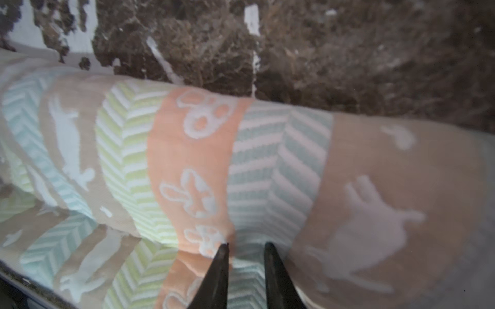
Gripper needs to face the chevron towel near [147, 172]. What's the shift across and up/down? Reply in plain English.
Needs 4.3 centimetres left and 4.6 centimetres up to point at the chevron towel.
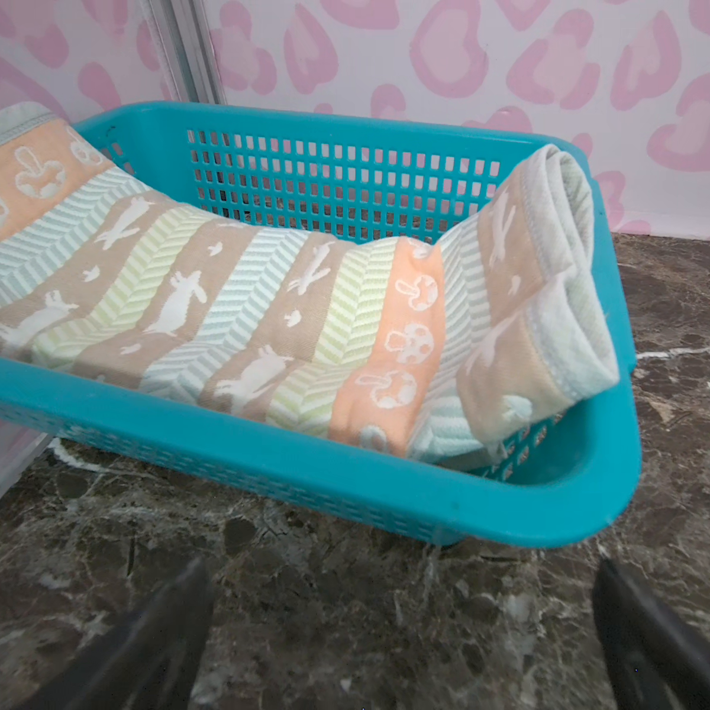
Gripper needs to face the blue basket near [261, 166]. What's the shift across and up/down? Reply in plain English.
Needs 10.4 centimetres left and 7.0 centimetres up to point at the blue basket.
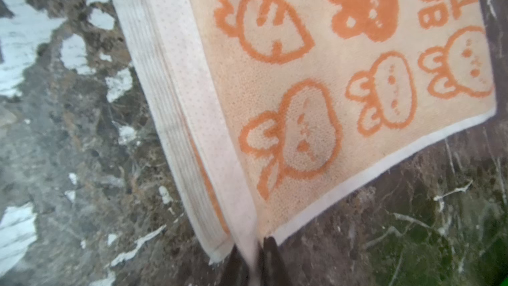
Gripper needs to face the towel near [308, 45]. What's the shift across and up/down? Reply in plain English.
Needs 3.3 centimetres right and 6.6 centimetres up to point at the towel near [308, 45].
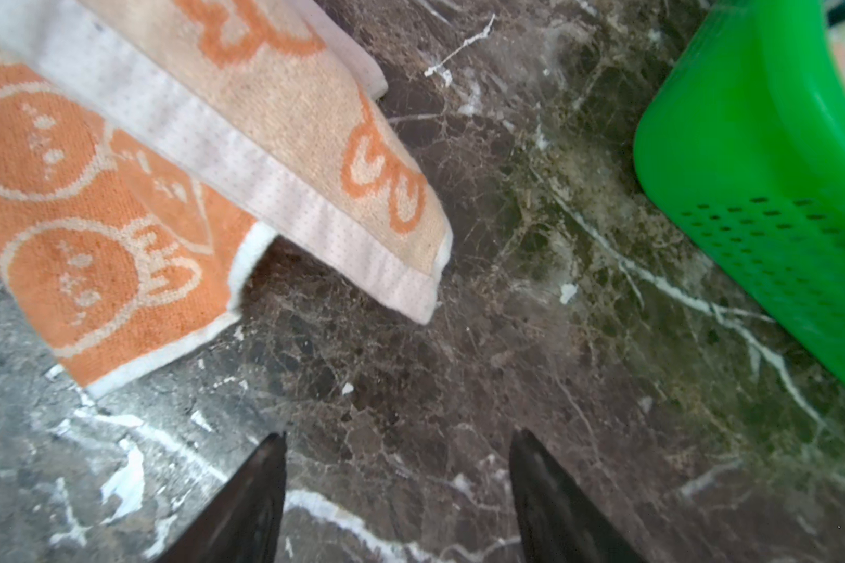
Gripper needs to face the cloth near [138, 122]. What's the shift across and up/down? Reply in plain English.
Needs 5.8 centimetres left and 7.6 centimetres up to point at the cloth near [138, 122].
